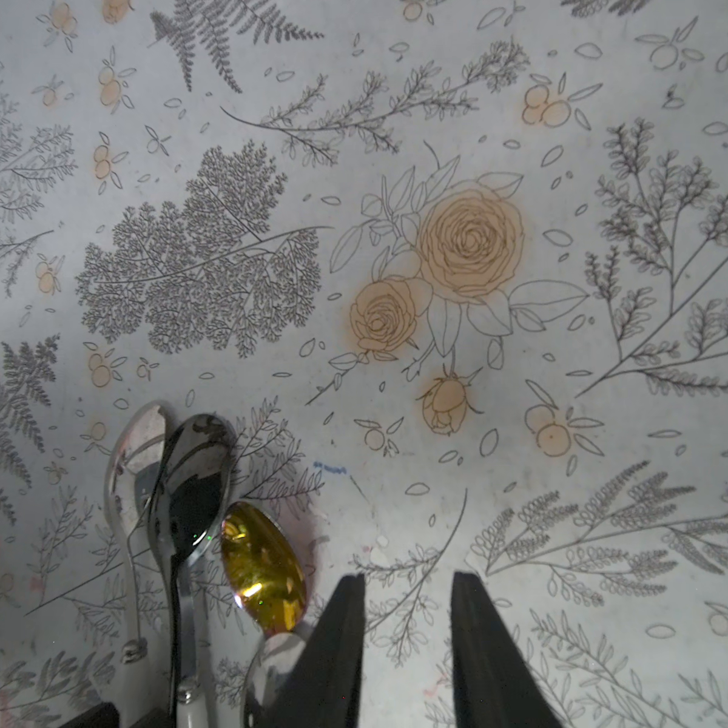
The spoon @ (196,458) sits 11 centimeters from the gripper's fingertips.
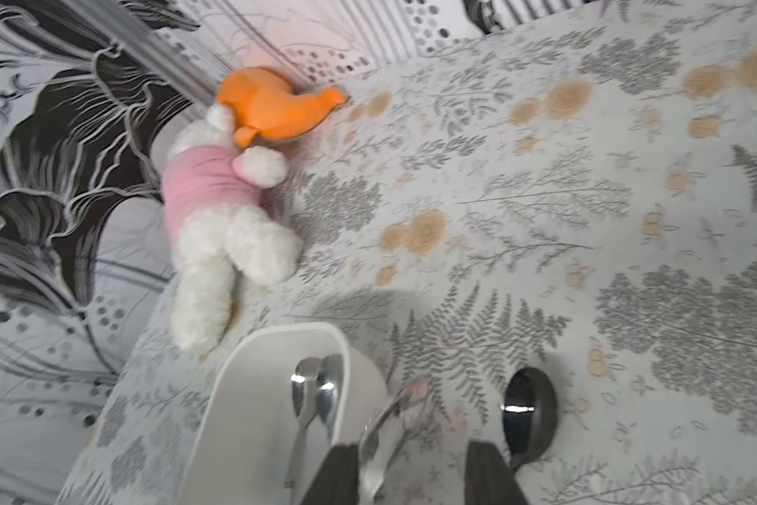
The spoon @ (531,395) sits 21 centimeters from the gripper's fingertips.
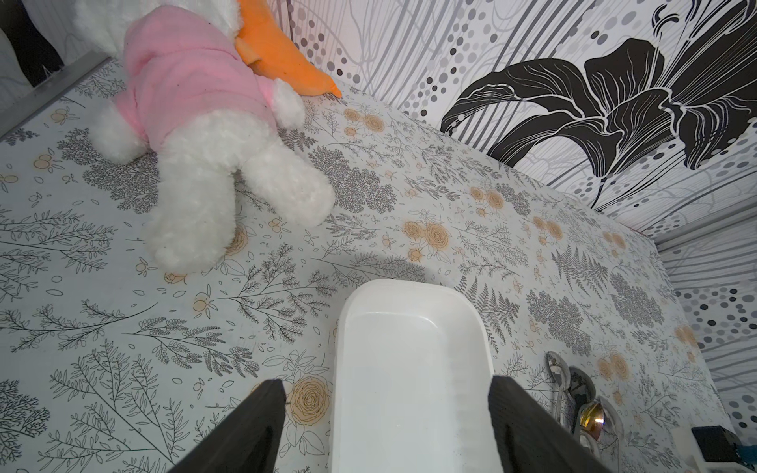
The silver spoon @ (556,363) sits 41 centimeters from the gripper's fingertips.
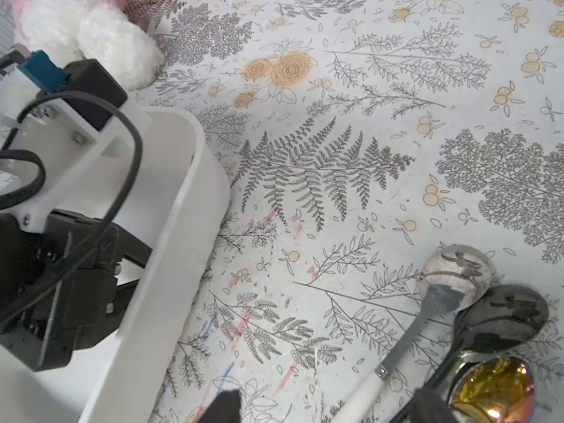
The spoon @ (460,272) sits 15 centimeters from the gripper's fingertips.
